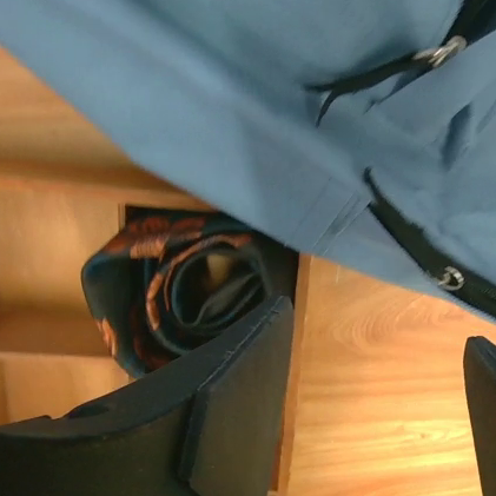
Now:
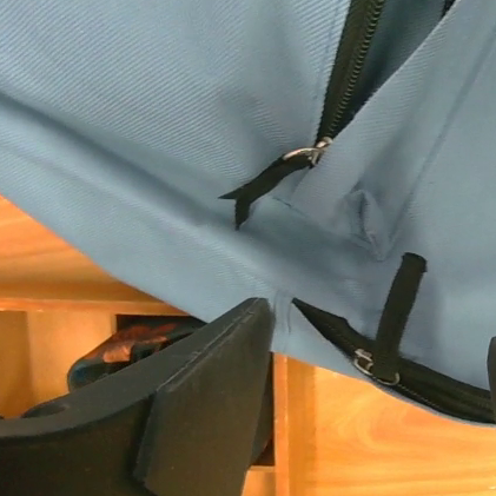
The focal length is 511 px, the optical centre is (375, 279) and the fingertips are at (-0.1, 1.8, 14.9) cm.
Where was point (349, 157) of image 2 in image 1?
[478, 65]
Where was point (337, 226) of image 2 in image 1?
[418, 134]
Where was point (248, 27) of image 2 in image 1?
out of view
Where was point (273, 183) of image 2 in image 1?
[377, 80]
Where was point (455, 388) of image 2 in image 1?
out of view
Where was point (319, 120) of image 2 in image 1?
[454, 19]
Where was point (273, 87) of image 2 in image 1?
out of view
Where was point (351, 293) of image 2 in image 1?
[424, 203]
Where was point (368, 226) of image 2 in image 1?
[463, 138]
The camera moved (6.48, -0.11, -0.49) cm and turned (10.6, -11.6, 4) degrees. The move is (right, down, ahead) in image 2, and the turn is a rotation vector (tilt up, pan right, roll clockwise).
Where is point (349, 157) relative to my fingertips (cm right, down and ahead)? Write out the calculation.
In image 1: (478, 65)
Lens distortion: small
With the camera's turn undone = (478, 65) rotated by (-10.6, 11.6, -4) degrees = (570, 150)
Shift in x = 570 − 349 = 221 px
Pixels from centre = 570 − 375 = 195 px
Depth = (focal length × move right − pixels from centre × move ahead) ÷ shift = (511 × 6.48 − 195 × (-0.49)) ÷ 221 = (3311.28 − (-95.55)) ÷ 221 = 3406.83 ÷ 221 = 15.4 cm
Right of the camera = (x − centre x) × depth ÷ focal length = (349 − 375) × 15.4 ÷ 511 = -0.8 cm
Down from the camera = (y − centre y) × depth ÷ focal length = (157 − 279) × 15.4 ÷ 511 = -3.7 cm
Offset = (right, down, depth) − fingertips = (-0.8, -3.7, 15.4) − (-0.1, 1.8, 14.9) = (-0.7, -5.5, 0.5) cm
Would closing now pinch that exact spot? no
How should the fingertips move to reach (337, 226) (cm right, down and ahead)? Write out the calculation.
In image 1: (418, 134)
Lens distortion: small
With the camera's turn undone = (418, 134) rotated by (-10.6, 11.6, -4) degrees = (515, 223)
Shift in x = 515 − 337 = 178 px
Pixels from centre = 515 − 375 = 140 px
Depth = (focal length × move right − pixels from centre × move ahead) ÷ shift = (511 × 6.48 − 140 × (-0.49)) ÷ 178 = (3311.28 − (-68.6)) ÷ 178 = 3379.88 ÷ 178 = 19.0 cm
Right of the camera = (x − centre x) × depth ÷ focal length = (337 − 375) × 19.0 ÷ 511 = -1.4 cm
Down from the camera = (y − centre y) × depth ÷ focal length = (226 − 279) × 19.0 ÷ 511 = -2.0 cm
Offset = (right, down, depth) − fingertips = (-1.4, -2.0, 19.0) − (-0.1, 1.8, 14.9) = (-1.3, -3.8, 4.1) cm
Would closing now pinch that exact spot? no
